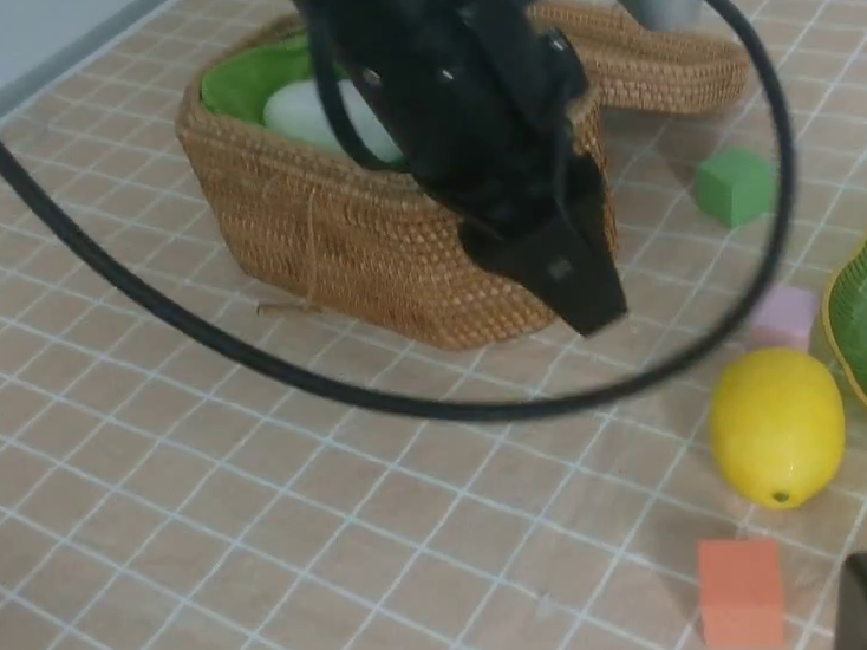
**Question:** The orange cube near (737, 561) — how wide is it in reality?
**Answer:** Probably around 3.5 cm.

